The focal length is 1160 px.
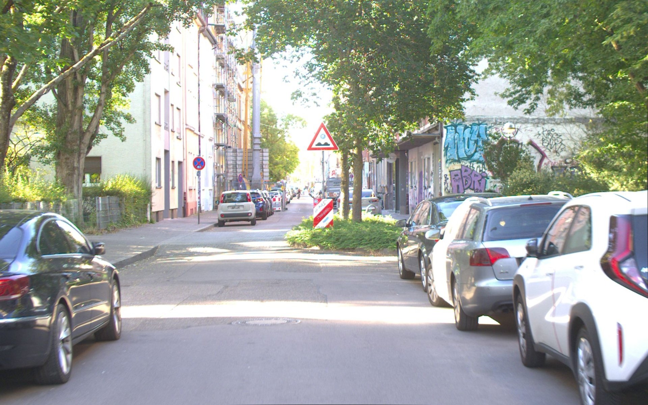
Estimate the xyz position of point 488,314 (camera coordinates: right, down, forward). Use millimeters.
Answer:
(1727, 1191, 11976)

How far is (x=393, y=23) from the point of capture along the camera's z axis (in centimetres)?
3244

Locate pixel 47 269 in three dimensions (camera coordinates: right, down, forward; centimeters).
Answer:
(-214, 55, 901)

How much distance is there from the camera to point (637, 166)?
76.5ft

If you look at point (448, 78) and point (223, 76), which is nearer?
point (448, 78)

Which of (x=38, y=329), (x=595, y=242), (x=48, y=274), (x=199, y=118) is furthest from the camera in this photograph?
(x=199, y=118)

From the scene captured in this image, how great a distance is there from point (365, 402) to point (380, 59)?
78.0 ft

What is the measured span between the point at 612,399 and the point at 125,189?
3506 centimetres

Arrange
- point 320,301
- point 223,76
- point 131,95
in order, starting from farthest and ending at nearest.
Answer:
point 223,76, point 131,95, point 320,301

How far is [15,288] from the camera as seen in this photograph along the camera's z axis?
8.47 m

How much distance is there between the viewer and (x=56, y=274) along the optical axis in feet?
30.0

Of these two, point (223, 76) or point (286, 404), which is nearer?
point (286, 404)

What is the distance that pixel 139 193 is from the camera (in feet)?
140

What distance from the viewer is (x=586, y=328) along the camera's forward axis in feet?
25.9

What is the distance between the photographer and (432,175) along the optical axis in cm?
5702

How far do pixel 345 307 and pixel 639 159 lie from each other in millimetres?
13638

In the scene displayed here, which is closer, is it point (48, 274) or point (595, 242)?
point (595, 242)

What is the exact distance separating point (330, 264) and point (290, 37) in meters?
7.65

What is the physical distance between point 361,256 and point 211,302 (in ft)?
35.7

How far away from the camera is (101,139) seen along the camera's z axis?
3877 cm

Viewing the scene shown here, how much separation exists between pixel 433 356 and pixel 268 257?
15.3m

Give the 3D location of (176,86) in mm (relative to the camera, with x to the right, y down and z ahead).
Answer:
(-6706, -5106, 53352)

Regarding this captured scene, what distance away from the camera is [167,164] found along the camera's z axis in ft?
169
